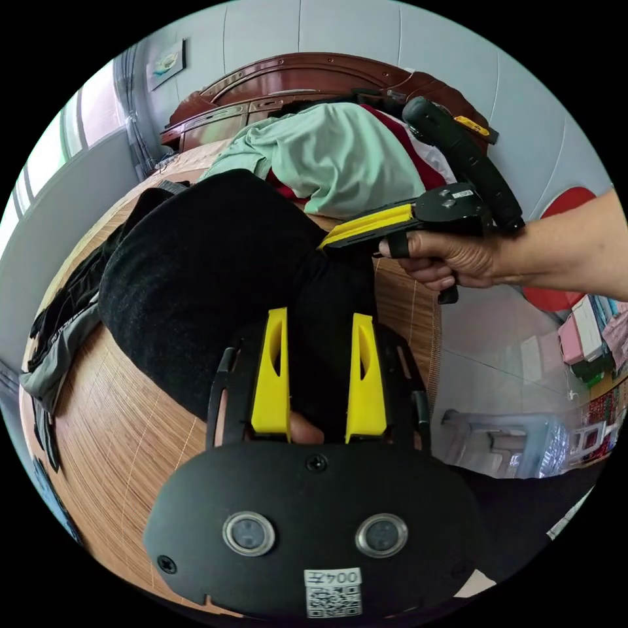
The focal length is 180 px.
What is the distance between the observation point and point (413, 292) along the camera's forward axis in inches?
11.01

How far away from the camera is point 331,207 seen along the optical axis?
331 millimetres

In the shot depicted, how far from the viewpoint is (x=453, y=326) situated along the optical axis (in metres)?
0.982

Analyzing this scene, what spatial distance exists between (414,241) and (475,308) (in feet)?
4.675

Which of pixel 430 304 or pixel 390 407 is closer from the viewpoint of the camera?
pixel 390 407

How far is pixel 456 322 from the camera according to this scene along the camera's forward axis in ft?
3.252

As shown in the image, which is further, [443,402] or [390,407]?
[443,402]

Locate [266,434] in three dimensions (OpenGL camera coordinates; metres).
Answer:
(-0.018, -0.043, -0.060)

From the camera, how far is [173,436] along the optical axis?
172mm

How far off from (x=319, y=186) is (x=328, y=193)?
0.074 feet

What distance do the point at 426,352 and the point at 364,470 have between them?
233mm

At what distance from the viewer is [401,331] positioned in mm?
246

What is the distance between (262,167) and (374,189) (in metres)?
0.262

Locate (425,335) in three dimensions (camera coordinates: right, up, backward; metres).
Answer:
(0.161, -0.024, -0.241)

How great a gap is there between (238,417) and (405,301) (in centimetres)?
27.8

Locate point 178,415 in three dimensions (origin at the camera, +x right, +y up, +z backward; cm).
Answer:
(-18.4, -12.9, -18.8)

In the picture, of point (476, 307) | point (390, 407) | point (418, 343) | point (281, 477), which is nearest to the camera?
point (281, 477)

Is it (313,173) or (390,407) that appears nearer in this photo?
(390,407)

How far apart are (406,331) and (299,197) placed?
0.374m

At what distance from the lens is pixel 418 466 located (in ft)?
0.140

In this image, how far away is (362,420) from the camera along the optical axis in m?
0.065

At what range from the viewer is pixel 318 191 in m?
0.315

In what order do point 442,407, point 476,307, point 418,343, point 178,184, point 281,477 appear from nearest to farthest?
point 281,477, point 418,343, point 178,184, point 442,407, point 476,307
